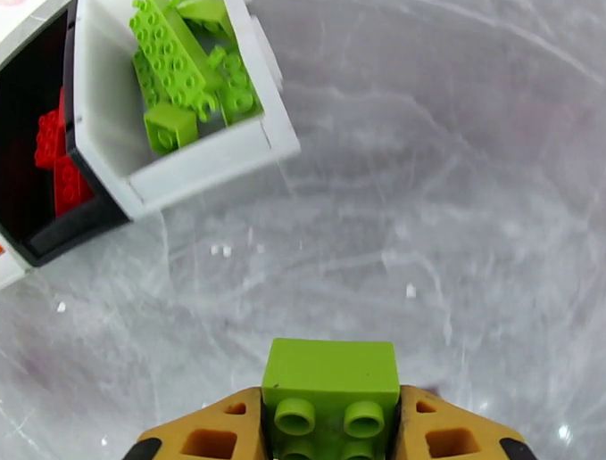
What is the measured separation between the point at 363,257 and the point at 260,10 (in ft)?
0.664

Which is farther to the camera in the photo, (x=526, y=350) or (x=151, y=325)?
(x=151, y=325)

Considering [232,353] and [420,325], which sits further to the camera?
[232,353]

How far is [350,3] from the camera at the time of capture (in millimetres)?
241

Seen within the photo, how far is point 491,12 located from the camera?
0.723 feet

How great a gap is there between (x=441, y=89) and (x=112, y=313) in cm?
29.2

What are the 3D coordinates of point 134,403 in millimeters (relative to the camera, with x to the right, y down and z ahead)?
(-138, 140, 254)

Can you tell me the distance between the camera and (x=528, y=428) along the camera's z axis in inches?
7.77

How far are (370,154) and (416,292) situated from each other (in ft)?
0.298

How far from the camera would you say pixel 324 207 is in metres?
0.235

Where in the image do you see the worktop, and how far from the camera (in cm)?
[494,215], 21.4 cm

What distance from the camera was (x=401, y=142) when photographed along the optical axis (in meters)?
0.229

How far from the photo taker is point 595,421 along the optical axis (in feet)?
0.605

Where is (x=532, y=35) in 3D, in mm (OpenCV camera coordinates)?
(172, -148, 213)

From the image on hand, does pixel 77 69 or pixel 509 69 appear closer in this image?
pixel 77 69

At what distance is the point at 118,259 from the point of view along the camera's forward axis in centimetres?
26.3

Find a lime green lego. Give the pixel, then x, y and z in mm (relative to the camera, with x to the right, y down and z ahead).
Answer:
[329, 380], at (6, 34, 80)

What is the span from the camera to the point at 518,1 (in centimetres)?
21.6

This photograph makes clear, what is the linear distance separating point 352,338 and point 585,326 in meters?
0.165
